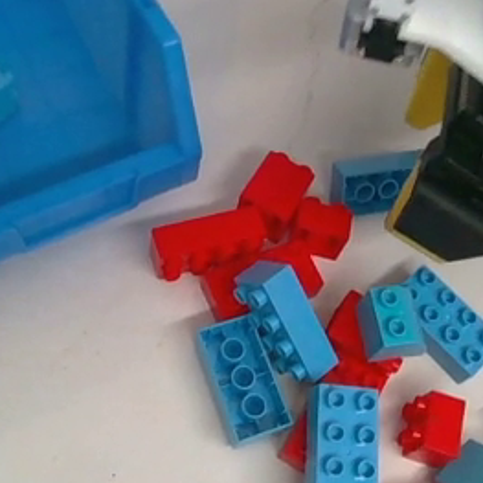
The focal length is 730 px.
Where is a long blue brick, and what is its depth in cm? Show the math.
Pixel: (254, 412)
Opposite edges: (223, 324), (263, 436)
Span in the image = sqrt((263 - 223)**2 + (436 - 324)**2) = 119 px
Actual span ~ 6.4 cm
Distance = focal length * actual span / span in the image = 730 * 6.4 / 119 = 39.3 cm
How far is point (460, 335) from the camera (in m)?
0.411
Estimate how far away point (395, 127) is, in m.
0.500
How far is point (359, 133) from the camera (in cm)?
49.6
